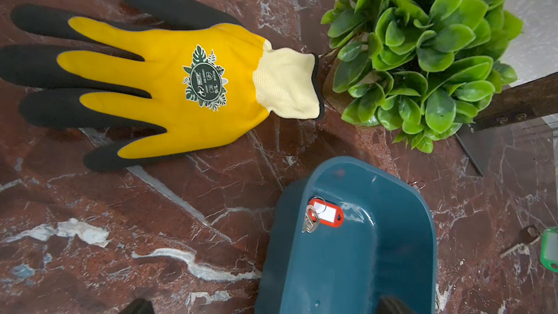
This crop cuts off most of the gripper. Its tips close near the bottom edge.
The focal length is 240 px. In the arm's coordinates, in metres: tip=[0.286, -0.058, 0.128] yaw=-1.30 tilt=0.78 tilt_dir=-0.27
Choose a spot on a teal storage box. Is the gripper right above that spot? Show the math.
Teal storage box: pixel (331, 288)
Going straight down, the gripper lands at: (199, 264)
Error right in the image ~ 0.137 m
Error up in the image ~ -0.032 m
Image right, in the arm's axes = (cos(yaw), sin(yaw)) = (cos(-1.30), sin(-1.30)) = (0.267, -0.964)
Image up, in the arm's axes = (-sin(yaw), cos(yaw)) = (0.964, 0.267)
Move = error right * image right + error up * image up = 0.137 * (0.267, -0.964) + (-0.032) * (0.964, 0.267) = (0.006, -0.141) m
New position = tip + move = (0.286, -0.058) + (0.006, -0.141) = (0.292, -0.199) m
Length of the move = sqrt(0.006**2 + (-0.141)**2) = 0.141 m
Lined up (within 0.02 m)? 0.141 >= 0.02, so no
